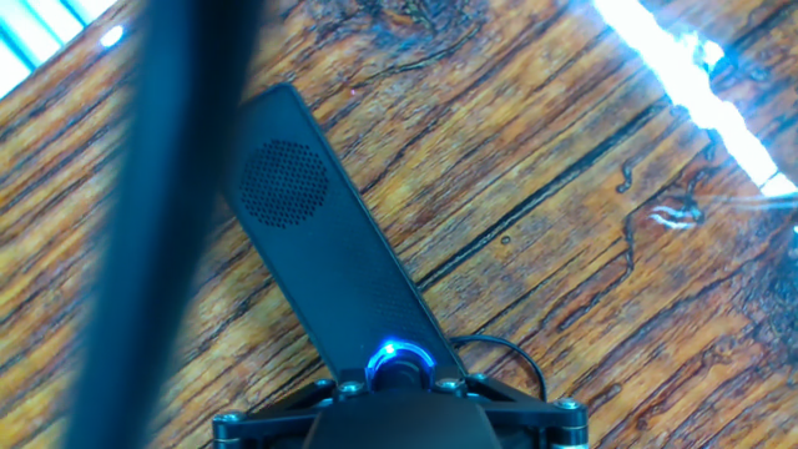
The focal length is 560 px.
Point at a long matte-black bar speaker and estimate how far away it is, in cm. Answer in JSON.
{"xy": [347, 287], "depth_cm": 28.6}
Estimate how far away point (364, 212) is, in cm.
28.3
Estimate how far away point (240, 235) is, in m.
0.341
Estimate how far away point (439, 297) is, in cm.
34.6
